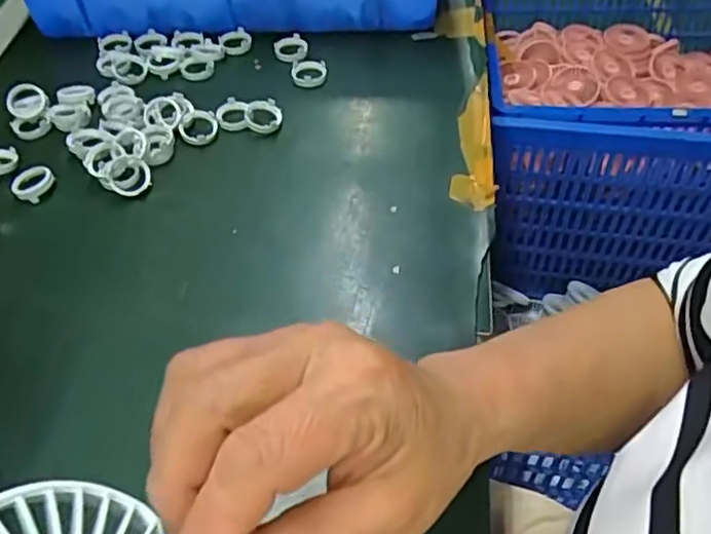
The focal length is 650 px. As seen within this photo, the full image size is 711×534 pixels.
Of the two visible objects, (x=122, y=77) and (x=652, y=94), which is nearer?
(x=122, y=77)

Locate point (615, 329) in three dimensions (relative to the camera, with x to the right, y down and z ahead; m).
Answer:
(0.130, 0.031, 0.326)

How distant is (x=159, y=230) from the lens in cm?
41.6

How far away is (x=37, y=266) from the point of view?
0.396m

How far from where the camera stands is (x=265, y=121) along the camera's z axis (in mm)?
481

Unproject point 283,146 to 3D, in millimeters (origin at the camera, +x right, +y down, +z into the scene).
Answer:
(-52, -87, 473)

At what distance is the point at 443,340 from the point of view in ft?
1.221

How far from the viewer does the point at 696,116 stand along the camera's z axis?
101.1cm

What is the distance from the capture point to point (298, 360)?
19.3 cm

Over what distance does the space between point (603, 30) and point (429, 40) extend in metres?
0.928

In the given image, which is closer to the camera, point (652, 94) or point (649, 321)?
point (649, 321)

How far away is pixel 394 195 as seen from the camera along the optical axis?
43.4 cm

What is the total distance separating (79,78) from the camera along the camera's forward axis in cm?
51.4

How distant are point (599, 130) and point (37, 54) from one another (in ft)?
2.520

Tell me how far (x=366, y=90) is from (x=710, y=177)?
2.403ft

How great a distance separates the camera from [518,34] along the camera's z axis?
4.247 feet

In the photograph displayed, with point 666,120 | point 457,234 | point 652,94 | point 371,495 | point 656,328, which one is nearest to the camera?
point 371,495

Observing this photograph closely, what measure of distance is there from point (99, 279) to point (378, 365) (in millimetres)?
260

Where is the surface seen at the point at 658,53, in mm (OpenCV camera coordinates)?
(605, -426, 1308)

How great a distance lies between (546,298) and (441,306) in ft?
2.902

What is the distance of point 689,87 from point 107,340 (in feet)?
3.963

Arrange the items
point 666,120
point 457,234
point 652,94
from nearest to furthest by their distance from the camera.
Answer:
1. point 457,234
2. point 666,120
3. point 652,94

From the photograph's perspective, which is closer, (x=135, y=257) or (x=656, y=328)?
(x=656, y=328)
